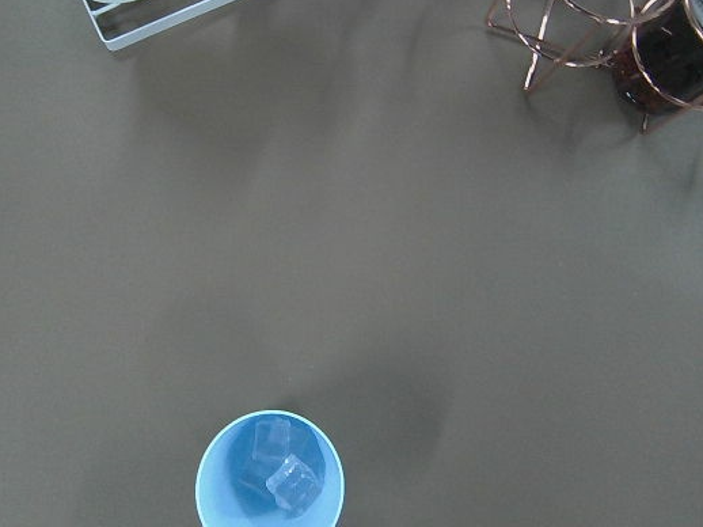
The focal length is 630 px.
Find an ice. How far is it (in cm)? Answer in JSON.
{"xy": [295, 486], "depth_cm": 38.6}
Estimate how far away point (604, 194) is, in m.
0.448
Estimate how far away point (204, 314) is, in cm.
42.1
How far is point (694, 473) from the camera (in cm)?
41.2
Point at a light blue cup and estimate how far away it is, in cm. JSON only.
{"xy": [220, 507], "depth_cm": 35.2}
